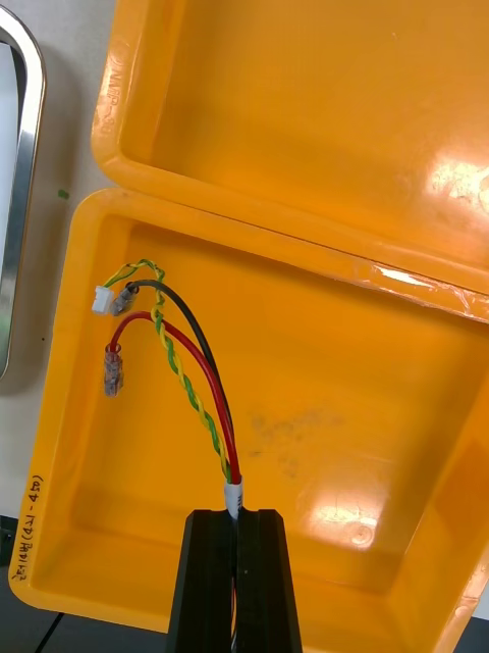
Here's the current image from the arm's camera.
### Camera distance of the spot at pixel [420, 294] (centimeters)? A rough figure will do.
24 cm.

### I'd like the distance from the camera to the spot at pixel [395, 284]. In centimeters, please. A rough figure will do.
24 cm.

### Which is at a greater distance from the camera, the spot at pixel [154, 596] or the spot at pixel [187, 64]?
The spot at pixel [154, 596].

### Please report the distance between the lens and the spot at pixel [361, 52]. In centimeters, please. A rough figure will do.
27 cm.

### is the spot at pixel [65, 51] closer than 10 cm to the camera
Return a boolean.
False

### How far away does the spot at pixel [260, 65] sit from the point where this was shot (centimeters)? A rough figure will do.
27 cm.

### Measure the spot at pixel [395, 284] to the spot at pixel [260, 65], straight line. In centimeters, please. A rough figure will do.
17 cm.

